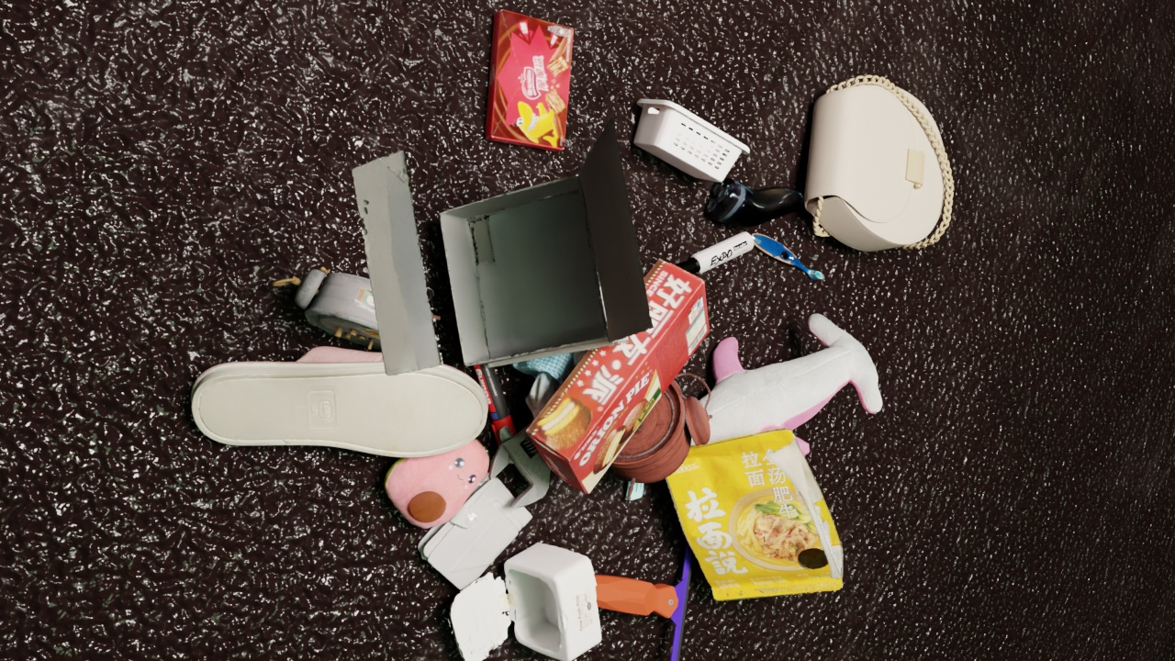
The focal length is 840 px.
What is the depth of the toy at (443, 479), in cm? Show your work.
Edge pixels: (385, 491), (489, 464)
Real size parallel to the image plane ≈ 11.2 cm
Size in the image = √((489 - 385)² + (491 - 464)²) = 107 px
Depth = focal length · real size / size in the image = 840 · 11.2 / 107 = 87.9 cm
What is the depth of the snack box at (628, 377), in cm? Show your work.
Edge pixels: (698, 276), (552, 470)
Real size parallel to the image plane ≈ 25.5 cm
Size in the image = √((698 - 552)² + (470 - 276)²) = 243 px
Depth = focal length · real size / size in the image = 840 · 25.5 / 243 = 88.1 cm
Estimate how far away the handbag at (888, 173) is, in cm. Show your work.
Edge pixels: (876, 75), (876, 251)
Real size parallel to the image plane ≈ 23.6 cm
Size in the image = 251 - 75 = 176 px
Depth = focal length · real size / size in the image = 840 · 23.6 / 176 = 112.6 cm
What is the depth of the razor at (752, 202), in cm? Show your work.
Edge pixels: (708, 196), (798, 209)
Real size parallel to the image plane ≈ 11.5 cm
Size in the image = √((798 - 708)² + (209 - 196)²) = 91 px
Depth = focal length · real size / size in the image = 840 · 11.5 / 91 = 106.2 cm
